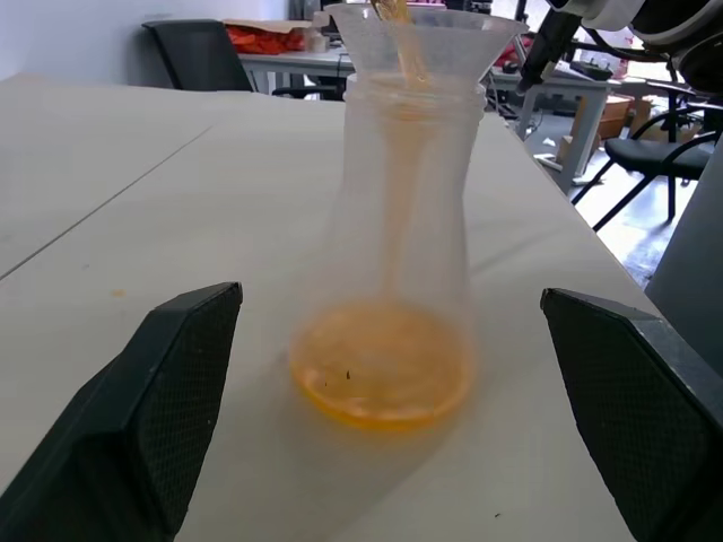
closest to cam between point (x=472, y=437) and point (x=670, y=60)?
Point (x=472, y=437).
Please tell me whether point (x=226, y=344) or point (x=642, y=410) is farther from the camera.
Point (x=226, y=344).
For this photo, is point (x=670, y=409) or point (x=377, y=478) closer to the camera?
Point (x=670, y=409).
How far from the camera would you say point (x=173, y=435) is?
6.6 cm.
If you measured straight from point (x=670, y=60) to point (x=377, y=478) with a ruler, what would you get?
38.5 cm.
